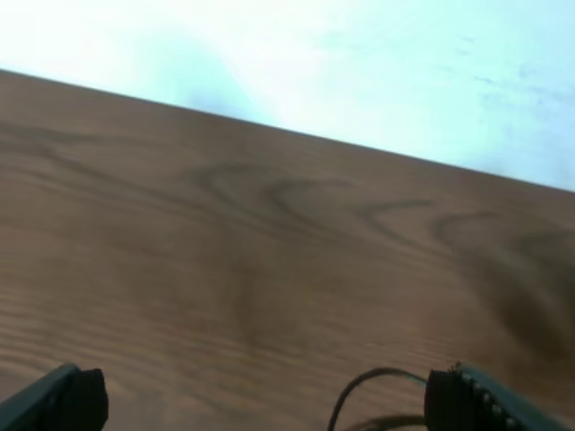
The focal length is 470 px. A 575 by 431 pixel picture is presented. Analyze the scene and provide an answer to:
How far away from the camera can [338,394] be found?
0.454 metres

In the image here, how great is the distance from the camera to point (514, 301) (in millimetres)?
546

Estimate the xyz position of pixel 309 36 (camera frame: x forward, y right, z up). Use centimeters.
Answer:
(49.7, 2.2, 18.7)

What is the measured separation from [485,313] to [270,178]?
0.290 meters

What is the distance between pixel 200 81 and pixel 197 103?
37 millimetres

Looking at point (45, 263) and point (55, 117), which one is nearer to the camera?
point (45, 263)

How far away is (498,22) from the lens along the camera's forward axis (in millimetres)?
460

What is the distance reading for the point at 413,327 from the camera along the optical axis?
1.658 feet

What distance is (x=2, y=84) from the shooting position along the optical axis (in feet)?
1.858

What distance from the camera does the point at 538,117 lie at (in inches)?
21.82

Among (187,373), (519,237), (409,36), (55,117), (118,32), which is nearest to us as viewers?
(187,373)

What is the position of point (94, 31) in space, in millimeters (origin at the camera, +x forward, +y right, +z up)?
(518, -215, 206)

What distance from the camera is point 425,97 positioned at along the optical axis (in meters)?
0.547

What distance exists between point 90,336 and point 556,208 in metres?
0.590

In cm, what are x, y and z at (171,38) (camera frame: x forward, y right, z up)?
(51.5, -12.7, 19.4)

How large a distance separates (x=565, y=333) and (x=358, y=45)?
396 millimetres

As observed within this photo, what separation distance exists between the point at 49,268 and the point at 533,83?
54.2 centimetres

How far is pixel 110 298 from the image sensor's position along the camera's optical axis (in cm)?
45.8

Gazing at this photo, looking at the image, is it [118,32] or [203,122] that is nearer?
[118,32]

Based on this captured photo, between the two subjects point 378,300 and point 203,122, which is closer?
point 378,300

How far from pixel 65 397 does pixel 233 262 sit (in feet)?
1.381

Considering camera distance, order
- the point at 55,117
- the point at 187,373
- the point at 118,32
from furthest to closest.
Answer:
the point at 55,117, the point at 118,32, the point at 187,373

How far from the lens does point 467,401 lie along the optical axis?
0.087 metres
